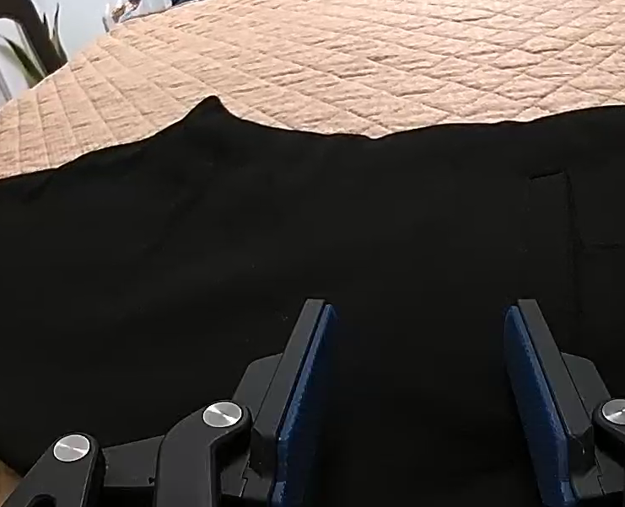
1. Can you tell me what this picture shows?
A black garment is spread out on a tan quilted cover, with my open gripper with blue-lined fingers in front of it.
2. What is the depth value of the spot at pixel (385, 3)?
45.9 centimetres.
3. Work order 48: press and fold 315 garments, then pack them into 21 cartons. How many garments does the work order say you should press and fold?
The work order says 315 garments.
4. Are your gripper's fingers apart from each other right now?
Yes, there is a clear gap between them.
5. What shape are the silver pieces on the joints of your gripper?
They are round.
